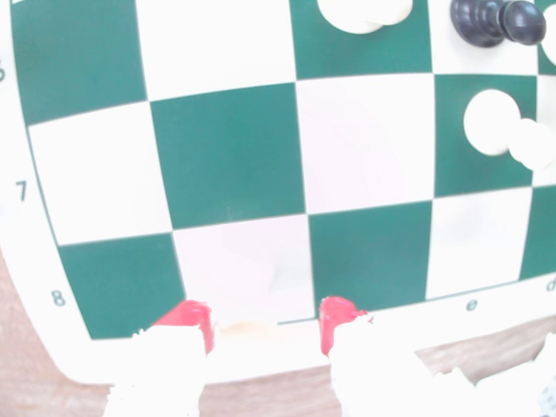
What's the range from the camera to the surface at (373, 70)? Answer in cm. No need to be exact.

12 cm

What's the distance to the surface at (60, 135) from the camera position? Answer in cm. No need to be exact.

11 cm

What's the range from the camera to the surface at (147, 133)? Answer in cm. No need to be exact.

12 cm

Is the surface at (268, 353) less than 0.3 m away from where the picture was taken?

yes

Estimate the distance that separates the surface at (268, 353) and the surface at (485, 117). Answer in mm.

100 mm

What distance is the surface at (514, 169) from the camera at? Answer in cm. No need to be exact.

13 cm

